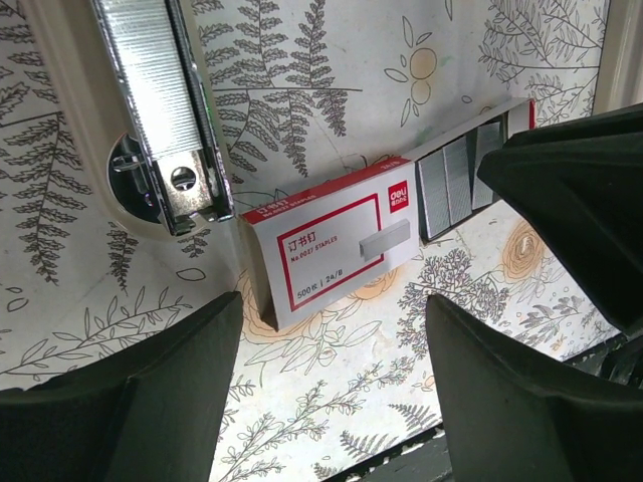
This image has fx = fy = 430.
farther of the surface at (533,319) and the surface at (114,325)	the surface at (533,319)
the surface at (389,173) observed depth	0.15 m
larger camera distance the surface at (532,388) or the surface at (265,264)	the surface at (265,264)
